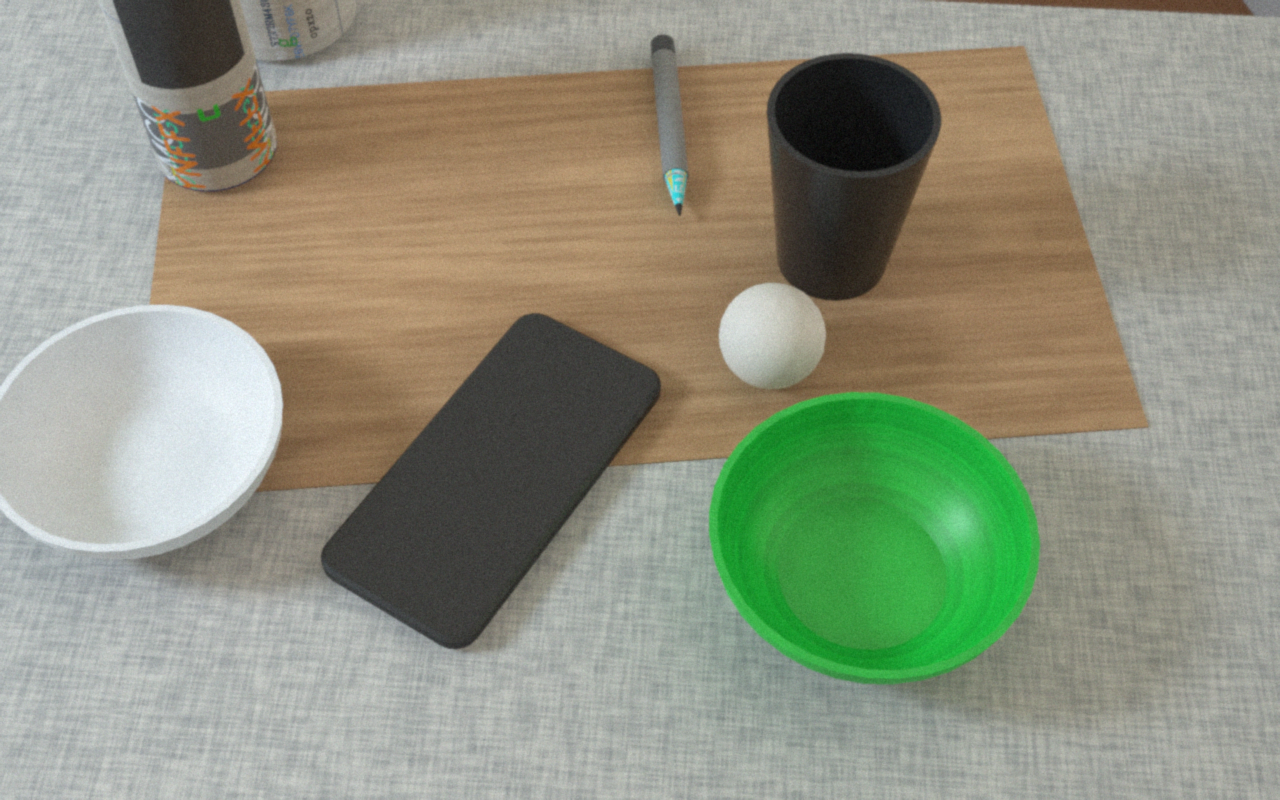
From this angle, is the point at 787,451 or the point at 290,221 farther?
the point at 290,221

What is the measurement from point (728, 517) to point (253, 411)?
19.0cm

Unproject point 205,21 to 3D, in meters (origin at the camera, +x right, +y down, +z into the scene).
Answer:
(-0.170, -0.148, 0.611)

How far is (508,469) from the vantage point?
594 millimetres

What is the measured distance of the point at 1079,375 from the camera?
0.629m

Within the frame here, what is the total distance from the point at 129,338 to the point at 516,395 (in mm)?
153

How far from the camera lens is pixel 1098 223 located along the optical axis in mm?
677

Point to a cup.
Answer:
[845, 132]

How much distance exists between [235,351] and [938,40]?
1.189 feet

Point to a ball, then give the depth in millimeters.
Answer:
[772, 336], 593 millimeters

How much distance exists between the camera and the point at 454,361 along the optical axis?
0.633 m

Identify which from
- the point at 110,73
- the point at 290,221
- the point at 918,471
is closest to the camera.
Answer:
the point at 918,471

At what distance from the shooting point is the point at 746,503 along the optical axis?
574mm

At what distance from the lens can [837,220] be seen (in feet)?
1.969

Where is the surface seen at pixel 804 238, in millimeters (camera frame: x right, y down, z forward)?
(65, -64, 619)

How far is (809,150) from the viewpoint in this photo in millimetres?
642

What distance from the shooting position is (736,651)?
561 mm

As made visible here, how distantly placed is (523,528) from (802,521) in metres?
0.105

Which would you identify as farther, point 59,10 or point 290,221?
point 59,10
